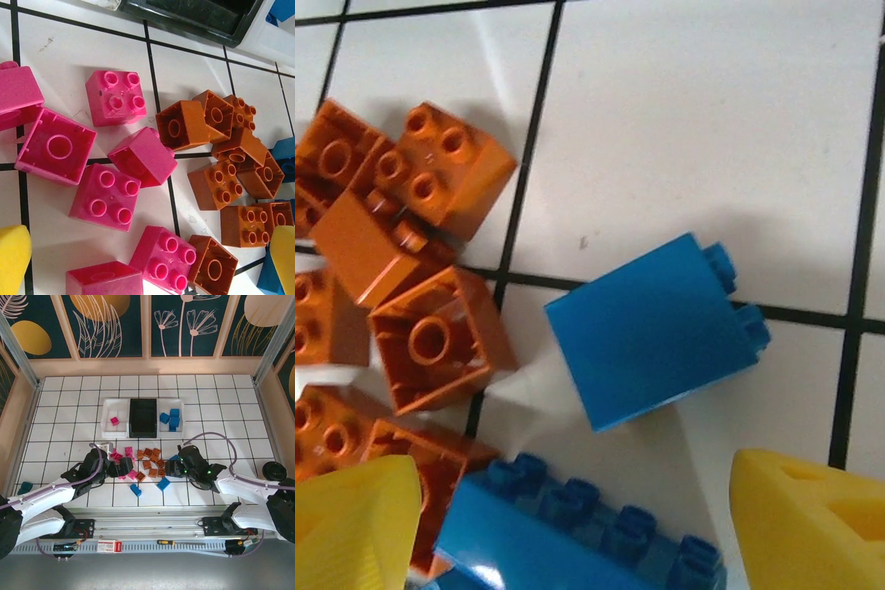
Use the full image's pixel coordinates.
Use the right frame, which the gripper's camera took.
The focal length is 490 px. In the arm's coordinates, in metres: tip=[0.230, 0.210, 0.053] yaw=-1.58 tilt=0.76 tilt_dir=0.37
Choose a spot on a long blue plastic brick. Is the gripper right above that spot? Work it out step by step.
Long blue plastic brick: at (574, 526)
Spot straight below the gripper: (625, 459)
Offset right in the picture ≈ -0.007 m
Offset up in the picture ≈ -0.013 m
Picture right, in the arm's axes = (cos(yaw), sin(yaw)) = (cos(-1.58), sin(-1.58)) = (-0.009, -1.000)
Picture up, in the arm's axes = (-sin(yaw), cos(yaw)) = (1.000, -0.009)
Move = offset right × picture right + offset up × picture up = -0.007 × (-0.009, -1.000) + (-0.013) × (1.000, -0.009) = (-0.013, 0.007) m
Target = tip + move = (0.230, 0.210) + (-0.013, 0.007) = (0.217, 0.217) m
Distance to move = √((-0.013)² + 0.007²) = 0.015 m
Lined up (within 0.02 m)? 0.015 < 0.02, so yes
